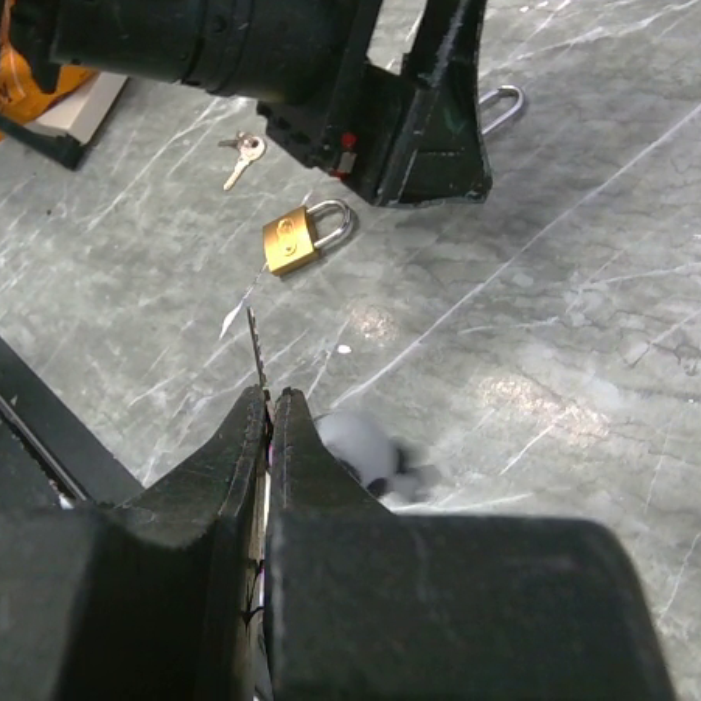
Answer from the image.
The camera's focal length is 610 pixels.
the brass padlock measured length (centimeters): 5.7
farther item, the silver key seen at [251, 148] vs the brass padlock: silver key
